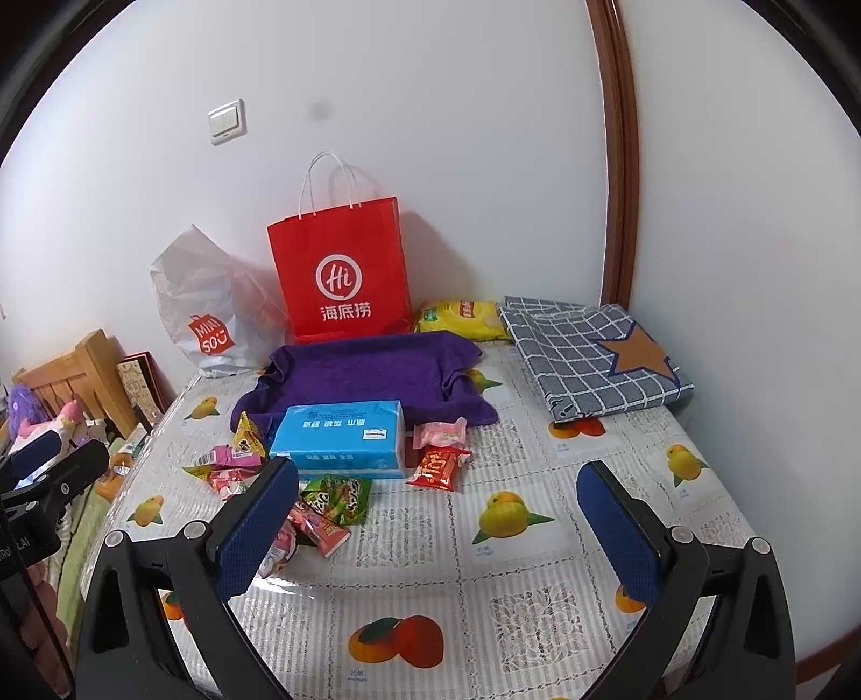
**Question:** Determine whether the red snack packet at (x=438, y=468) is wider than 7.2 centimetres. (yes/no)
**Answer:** no

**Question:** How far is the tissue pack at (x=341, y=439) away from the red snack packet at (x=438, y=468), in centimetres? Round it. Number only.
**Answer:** 11

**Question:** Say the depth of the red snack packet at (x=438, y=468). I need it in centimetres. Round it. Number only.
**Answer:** 36

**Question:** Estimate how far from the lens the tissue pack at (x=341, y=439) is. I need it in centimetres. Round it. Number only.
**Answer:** 36

